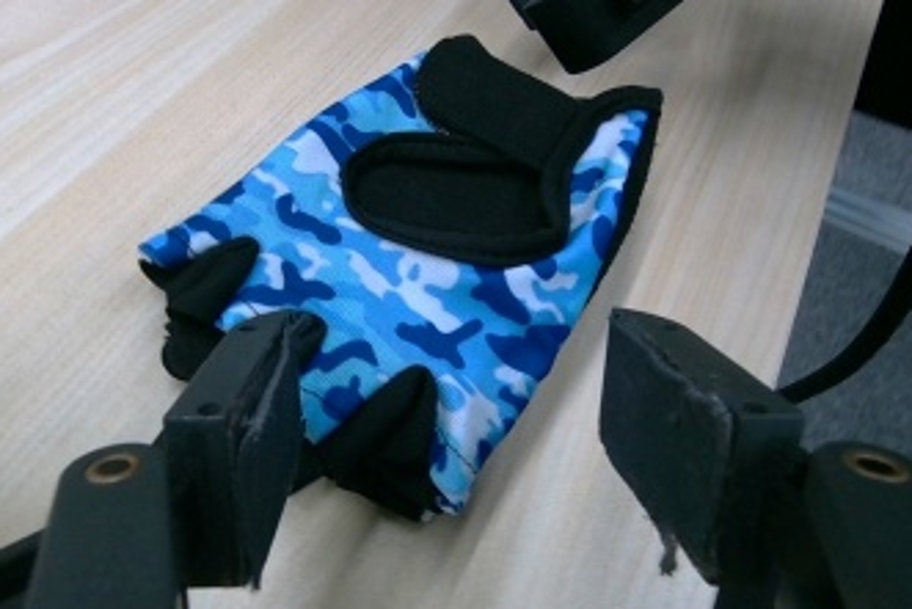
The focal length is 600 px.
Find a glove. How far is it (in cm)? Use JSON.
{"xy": [428, 221], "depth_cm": 14.6}
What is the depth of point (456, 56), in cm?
15.7
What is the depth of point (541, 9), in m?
0.164
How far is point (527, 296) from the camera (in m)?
0.125
